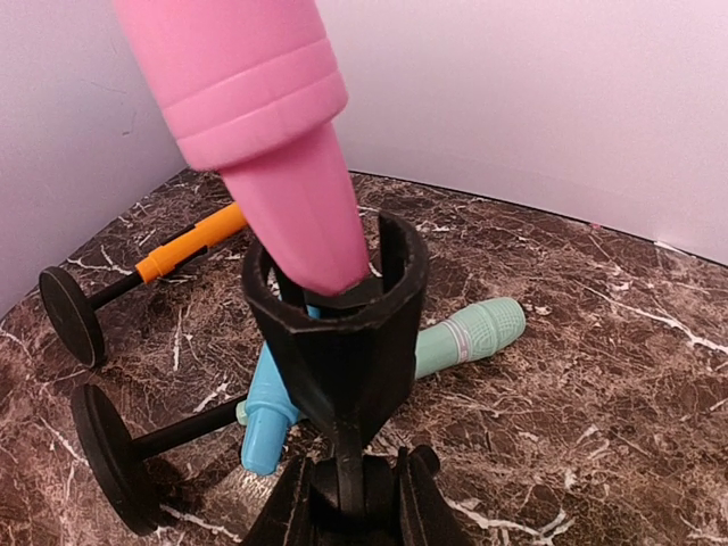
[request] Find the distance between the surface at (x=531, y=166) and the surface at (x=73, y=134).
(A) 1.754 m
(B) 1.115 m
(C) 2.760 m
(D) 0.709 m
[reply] (D) 0.709 m
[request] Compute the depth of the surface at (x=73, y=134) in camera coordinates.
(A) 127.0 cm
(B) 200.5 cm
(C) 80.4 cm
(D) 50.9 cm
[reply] (D) 50.9 cm
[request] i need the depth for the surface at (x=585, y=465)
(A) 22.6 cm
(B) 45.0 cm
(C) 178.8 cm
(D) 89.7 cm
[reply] (A) 22.6 cm
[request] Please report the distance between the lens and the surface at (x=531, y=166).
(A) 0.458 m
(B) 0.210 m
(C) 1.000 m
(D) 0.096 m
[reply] (A) 0.458 m
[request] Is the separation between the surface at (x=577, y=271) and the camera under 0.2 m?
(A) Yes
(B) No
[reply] (B) No
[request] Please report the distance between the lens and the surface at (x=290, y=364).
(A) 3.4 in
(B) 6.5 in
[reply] (A) 3.4 in
